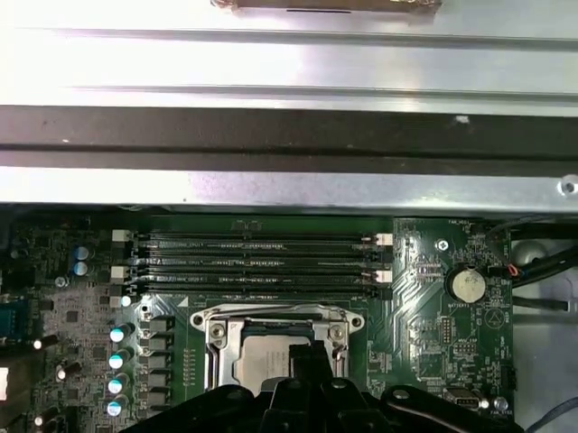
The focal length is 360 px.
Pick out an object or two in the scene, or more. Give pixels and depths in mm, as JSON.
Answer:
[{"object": "round coin battery", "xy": [467, 285], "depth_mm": 210}, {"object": "green motherboard", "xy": [433, 326], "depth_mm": 215}]

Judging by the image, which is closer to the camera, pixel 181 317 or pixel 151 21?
pixel 181 317

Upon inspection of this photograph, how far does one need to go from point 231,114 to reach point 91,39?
238 millimetres

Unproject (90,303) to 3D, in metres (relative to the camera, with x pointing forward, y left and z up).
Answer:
(0.211, 0.117, -0.050)

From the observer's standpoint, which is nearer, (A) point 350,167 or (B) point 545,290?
(A) point 350,167

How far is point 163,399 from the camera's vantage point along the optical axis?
203 millimetres

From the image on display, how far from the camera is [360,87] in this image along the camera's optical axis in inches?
9.71

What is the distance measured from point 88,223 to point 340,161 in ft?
0.644

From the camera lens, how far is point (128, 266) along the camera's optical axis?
20.0 centimetres

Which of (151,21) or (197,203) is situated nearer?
(197,203)

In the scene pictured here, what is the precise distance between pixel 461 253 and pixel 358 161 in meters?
0.179

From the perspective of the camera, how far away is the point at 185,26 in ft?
0.800

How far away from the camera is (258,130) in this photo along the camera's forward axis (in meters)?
0.066

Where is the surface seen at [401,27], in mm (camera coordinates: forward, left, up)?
(248, -80, 135)

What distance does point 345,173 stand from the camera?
0.067 metres

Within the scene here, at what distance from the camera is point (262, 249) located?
21.3cm

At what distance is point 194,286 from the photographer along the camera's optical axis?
21.2 centimetres

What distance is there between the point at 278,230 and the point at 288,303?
0.044 metres
